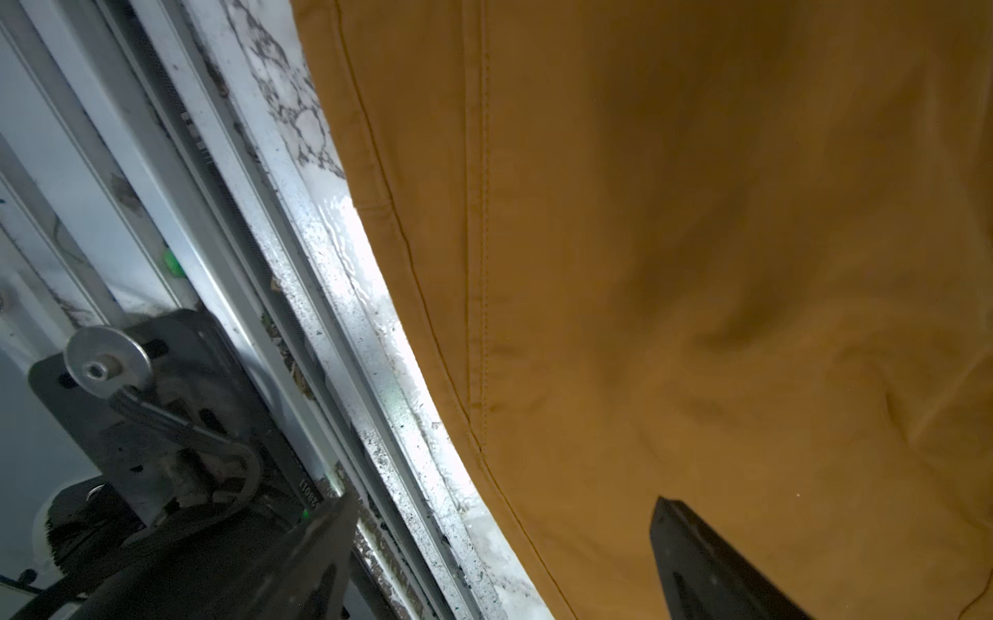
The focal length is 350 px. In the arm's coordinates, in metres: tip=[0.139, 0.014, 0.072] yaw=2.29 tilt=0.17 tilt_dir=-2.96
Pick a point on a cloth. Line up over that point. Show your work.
Cloth: at (670, 199)
Going straight down, the gripper lands at: (489, 394)
Gap right in the picture ≈ 0.062 m
Gap up in the picture ≈ 0.076 m
Picture right, in the arm's axes = (cos(yaw), sin(yaw)) = (cos(2.29), sin(2.29)) = (-0.659, 0.752)
Picture up, in the arm's axes = (-sin(yaw), cos(yaw)) = (-0.752, -0.659)
Move = gap right * picture right + gap up * picture up = 0.062 * (-0.659, 0.752) + 0.076 * (-0.752, -0.659) = (-0.098, -0.003) m
Target = tip + move = (0.139, 0.014) + (-0.098, -0.003) = (0.041, 0.011) m
Length of the move = sqrt((-0.098)^2 + (-0.003)^2) = 0.098 m
Lined up before moving (within 0.02 m)? 0.098 >= 0.02, so no
